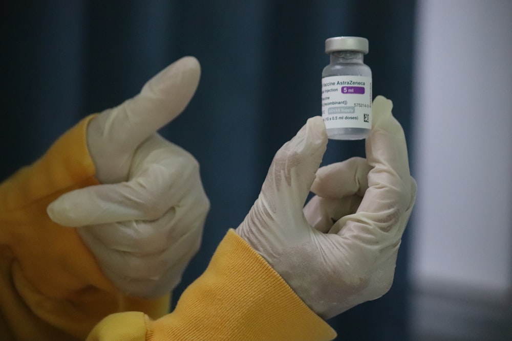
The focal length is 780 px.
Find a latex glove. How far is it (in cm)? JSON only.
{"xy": [142, 189], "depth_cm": 41.4}
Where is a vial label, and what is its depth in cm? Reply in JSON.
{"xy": [346, 101], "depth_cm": 34.8}
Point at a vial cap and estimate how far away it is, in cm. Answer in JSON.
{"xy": [346, 44], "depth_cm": 35.6}
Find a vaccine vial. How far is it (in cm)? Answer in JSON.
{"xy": [347, 89], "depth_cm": 34.8}
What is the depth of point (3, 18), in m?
0.529
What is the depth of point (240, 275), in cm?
35.2
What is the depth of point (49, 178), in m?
0.429
